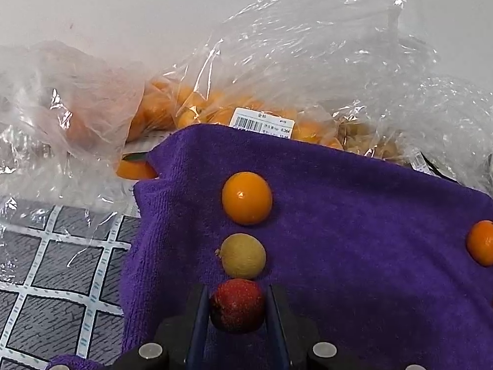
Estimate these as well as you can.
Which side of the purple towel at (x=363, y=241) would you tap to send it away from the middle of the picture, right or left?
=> Left
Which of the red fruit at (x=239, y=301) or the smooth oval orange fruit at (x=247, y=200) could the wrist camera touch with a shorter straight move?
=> The red fruit
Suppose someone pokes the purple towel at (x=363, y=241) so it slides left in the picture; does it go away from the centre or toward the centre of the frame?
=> Toward the centre
